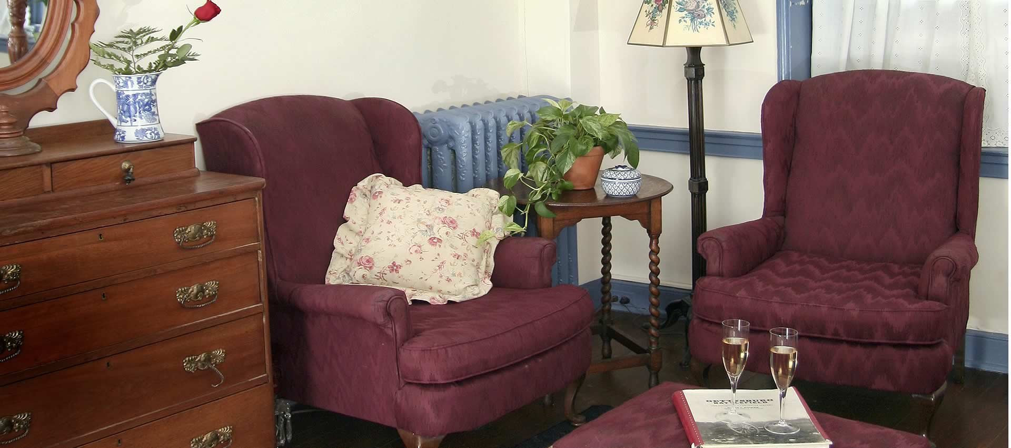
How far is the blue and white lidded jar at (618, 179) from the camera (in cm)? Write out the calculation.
Endpoints: (600, 180), (641, 180)
Physical size ≈ 12.9 cm
Apparent size = 641 - 600 = 41 px
Focal length ≈ 1000 px
Distance = focal length · physical size / apparent size = 1000 · 12.9 / 41 = 314.6 cm
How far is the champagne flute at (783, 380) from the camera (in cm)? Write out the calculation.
Endpoints: (781, 327), (781, 434)
Physical size ≈ 20.7 cm
Apparent size = 434 - 327 = 107 px
Distance = focal length · physical size / apparent size = 1000 · 20.7 / 107 = 193.5 cm
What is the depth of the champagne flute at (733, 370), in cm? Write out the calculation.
Endpoints: (734, 318), (733, 423)
Physical size ≈ 20.5 cm
Apparent size = √((734 - 733)² + (423 - 318)²) = 105 px
Distance = focal length · physical size / apparent size = 1000 · 20.5 / 105 = 195.2 cm
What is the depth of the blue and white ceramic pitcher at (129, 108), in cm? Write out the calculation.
Endpoints: (89, 97), (157, 97)
Physical size ≈ 16.8 cm
Apparent size = 157 - 89 = 68 px
Distance = focal length · physical size / apparent size = 1000 · 16.8 / 68 = 247.1 cm
